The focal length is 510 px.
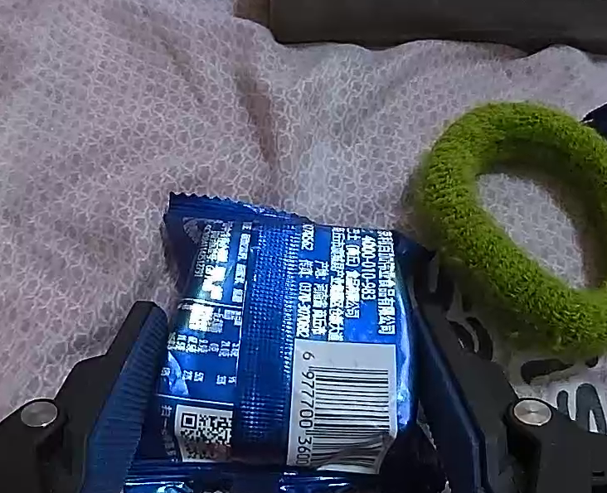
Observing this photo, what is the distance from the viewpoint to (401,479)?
103 mm

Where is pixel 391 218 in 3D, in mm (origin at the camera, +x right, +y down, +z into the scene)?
(25, -8, 141)

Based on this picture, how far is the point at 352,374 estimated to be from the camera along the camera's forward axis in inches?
3.99

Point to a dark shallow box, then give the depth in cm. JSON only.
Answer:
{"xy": [505, 12], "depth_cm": 17.0}

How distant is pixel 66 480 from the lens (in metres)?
0.066

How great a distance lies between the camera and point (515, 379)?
0.411 feet

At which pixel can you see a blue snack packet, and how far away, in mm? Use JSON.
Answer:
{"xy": [292, 341], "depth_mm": 104}

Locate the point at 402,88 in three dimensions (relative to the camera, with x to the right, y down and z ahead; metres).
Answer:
(0.034, -0.053, 0.164)

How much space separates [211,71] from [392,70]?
2.42 inches

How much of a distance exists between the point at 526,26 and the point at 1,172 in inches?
7.74

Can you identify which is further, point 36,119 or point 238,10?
point 238,10

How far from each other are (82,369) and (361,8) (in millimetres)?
149

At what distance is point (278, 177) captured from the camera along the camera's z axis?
144 millimetres

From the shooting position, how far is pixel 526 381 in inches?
4.92

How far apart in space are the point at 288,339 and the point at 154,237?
0.050 m

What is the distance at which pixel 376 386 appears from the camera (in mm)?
100

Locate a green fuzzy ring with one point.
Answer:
(535, 216)

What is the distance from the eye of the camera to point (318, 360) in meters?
0.102

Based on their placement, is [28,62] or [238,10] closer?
[28,62]

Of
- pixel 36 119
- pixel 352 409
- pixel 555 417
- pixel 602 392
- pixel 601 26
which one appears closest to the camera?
pixel 555 417
